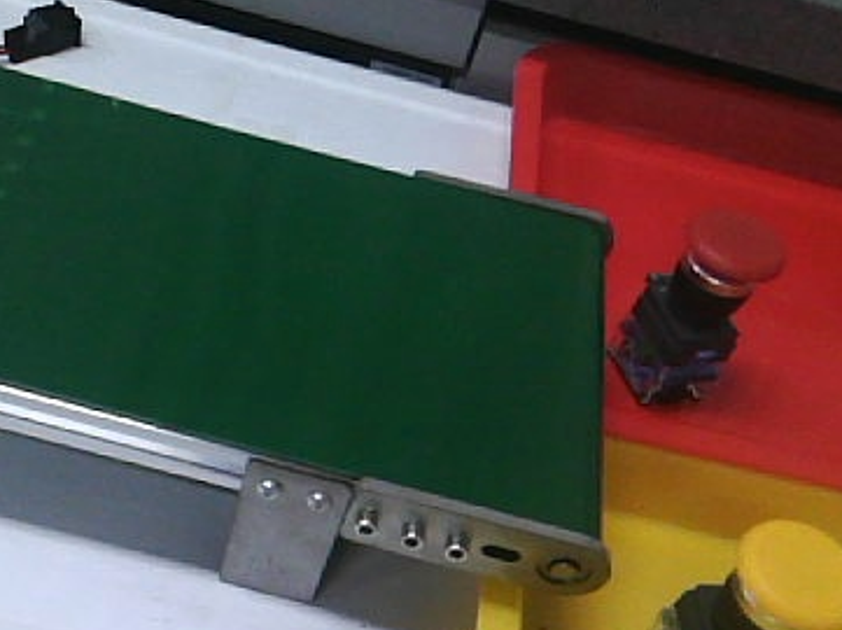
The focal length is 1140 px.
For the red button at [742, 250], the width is 3.5 centimeters.
